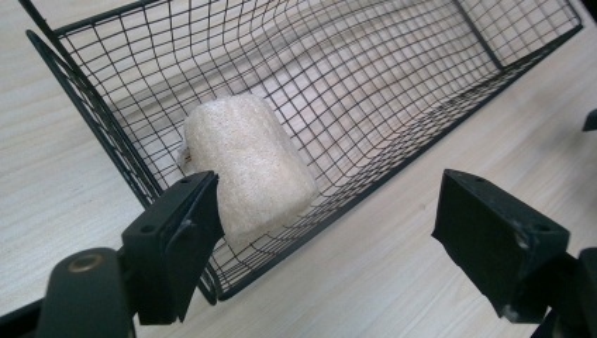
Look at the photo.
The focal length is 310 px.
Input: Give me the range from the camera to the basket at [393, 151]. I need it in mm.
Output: 258
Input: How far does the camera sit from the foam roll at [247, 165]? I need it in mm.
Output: 162
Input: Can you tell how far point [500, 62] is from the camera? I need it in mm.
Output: 338
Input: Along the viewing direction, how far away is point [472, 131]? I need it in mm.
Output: 302
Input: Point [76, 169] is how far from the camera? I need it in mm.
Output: 194
